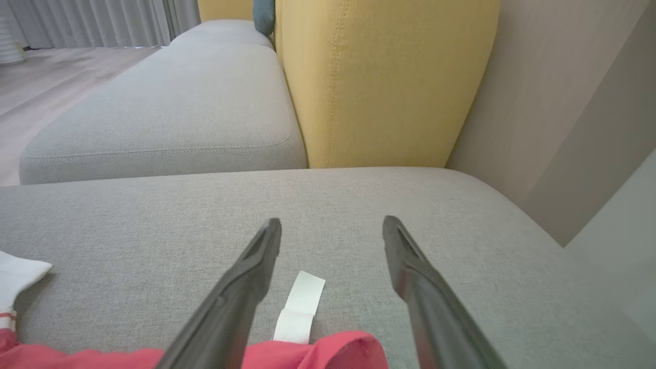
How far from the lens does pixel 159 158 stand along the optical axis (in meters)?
0.474

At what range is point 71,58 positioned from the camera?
2.312m

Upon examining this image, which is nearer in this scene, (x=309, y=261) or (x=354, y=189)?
(x=309, y=261)

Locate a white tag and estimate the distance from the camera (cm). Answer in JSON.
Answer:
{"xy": [303, 303], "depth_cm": 20.6}

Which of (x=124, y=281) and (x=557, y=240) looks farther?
(x=557, y=240)

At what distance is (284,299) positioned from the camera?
208mm

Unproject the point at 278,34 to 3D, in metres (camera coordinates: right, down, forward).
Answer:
(-0.262, -0.900, 1.317)

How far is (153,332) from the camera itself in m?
0.179

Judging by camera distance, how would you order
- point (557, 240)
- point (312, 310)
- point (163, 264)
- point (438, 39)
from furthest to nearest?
point (557, 240) > point (438, 39) > point (163, 264) > point (312, 310)

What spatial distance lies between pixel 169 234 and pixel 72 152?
38.9cm

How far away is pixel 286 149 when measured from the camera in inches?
21.55

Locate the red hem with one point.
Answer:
[328,353]

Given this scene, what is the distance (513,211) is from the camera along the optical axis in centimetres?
36.2

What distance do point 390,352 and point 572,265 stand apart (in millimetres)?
261

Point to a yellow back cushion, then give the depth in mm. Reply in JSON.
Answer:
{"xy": [384, 77], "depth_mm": 412}

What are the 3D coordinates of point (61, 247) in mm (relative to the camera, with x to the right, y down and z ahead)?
(-255, 40, 231)

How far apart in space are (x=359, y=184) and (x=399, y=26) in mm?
244

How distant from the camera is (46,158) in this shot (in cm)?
43.7

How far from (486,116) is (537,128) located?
0.339 feet

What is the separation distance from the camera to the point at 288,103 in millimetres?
705
